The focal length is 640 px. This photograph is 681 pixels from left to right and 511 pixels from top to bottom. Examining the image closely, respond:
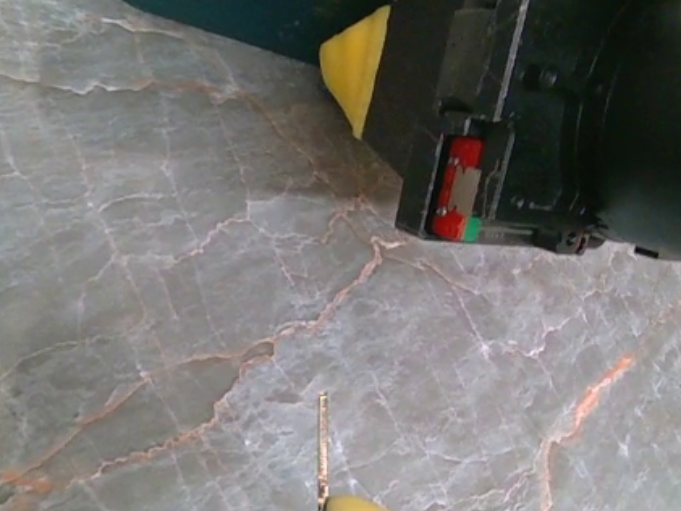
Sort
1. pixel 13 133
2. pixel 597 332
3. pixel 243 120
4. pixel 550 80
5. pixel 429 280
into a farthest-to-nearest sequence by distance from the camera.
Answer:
pixel 597 332, pixel 429 280, pixel 243 120, pixel 13 133, pixel 550 80

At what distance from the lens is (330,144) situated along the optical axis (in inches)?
8.35

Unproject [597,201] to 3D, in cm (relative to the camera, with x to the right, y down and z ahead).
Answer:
(5.2, -1.1, 13.2)

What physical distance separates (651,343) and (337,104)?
176 mm

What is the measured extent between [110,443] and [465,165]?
0.322 feet

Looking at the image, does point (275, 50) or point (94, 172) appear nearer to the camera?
point (94, 172)

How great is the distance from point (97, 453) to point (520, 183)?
0.350 feet

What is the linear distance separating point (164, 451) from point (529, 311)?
150 mm

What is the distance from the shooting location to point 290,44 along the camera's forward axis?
207 millimetres

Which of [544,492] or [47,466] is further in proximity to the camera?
[544,492]

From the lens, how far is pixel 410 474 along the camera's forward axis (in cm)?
18.4

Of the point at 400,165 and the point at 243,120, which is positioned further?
the point at 243,120

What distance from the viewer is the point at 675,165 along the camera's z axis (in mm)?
115

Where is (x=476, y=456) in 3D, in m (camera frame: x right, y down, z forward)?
(0.044, 0.065, 0.202)

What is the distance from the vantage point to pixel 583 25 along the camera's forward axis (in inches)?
4.84

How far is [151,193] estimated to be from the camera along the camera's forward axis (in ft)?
0.551

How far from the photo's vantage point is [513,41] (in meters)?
0.111

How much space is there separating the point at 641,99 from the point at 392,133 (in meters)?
0.068

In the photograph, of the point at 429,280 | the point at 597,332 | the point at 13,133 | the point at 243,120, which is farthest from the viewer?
the point at 597,332

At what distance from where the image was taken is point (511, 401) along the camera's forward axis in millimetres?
220

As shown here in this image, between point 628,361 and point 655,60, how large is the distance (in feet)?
0.597

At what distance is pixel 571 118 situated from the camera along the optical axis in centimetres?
12.8

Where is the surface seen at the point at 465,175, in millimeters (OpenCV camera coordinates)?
(24, -15, 125)
